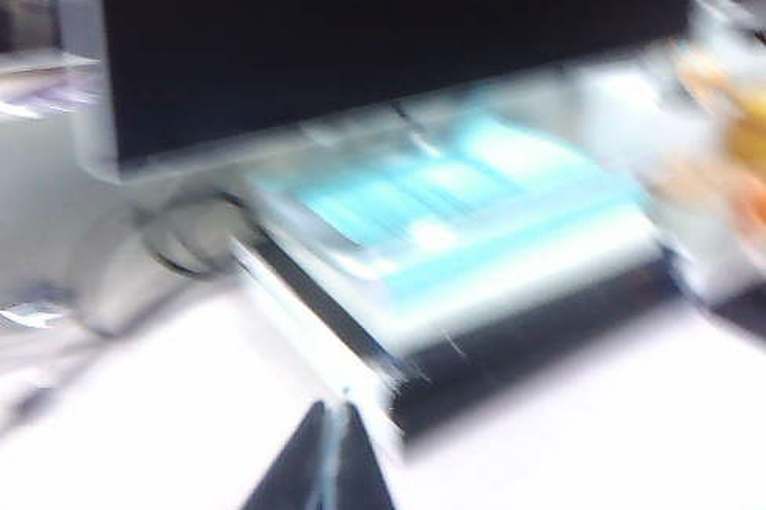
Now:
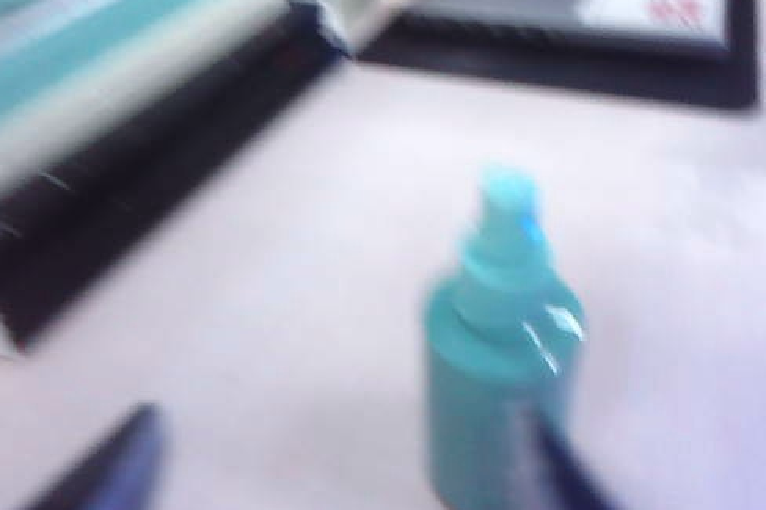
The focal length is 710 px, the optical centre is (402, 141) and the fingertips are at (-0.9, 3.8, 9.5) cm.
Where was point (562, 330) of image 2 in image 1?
out of view
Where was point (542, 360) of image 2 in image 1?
out of view
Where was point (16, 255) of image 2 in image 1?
[422, 392]
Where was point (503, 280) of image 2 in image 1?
out of view
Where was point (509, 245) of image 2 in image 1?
out of view
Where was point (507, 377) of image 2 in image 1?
out of view
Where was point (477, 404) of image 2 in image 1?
out of view
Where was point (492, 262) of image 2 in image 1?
out of view
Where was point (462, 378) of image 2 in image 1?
out of view
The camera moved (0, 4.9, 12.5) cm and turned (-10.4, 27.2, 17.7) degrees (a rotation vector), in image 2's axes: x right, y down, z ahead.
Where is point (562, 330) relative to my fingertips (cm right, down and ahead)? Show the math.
Same point in image 1: out of view, so can't triangulate
Depth ≈ 19.8 cm
Right of the camera = (x − centre x) × depth / focal length = (562 − 402) × 19.8 / 710 = 4.5 cm
Down from the camera = (y − centre y) × depth / focal length = (330 − 141) × 19.8 / 710 = 5.3 cm
Offset = (right, down, depth) − fingertips = (4.5, 5.3, 19.8) − (-0.9, 3.8, 9.5) = (5.4, 1.5, 10.3) cm
Between the fingers? no
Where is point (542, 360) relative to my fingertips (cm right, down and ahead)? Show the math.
Same point in image 1: out of view, so can't triangulate
Depth ≈ 19.3 cm
Right of the camera = (x − centre x) × depth / focal length = (542 − 402) × 19.3 / 710 = 3.8 cm
Down from the camera = (y − centre y) × depth / focal length = (360 − 141) × 19.3 / 710 = 6.0 cm
Offset = (right, down, depth) − fingertips = (3.8, 6.0, 19.3) − (-0.9, 3.8, 9.5) = (4.7, 2.2, 9.8) cm
Between the fingers? no
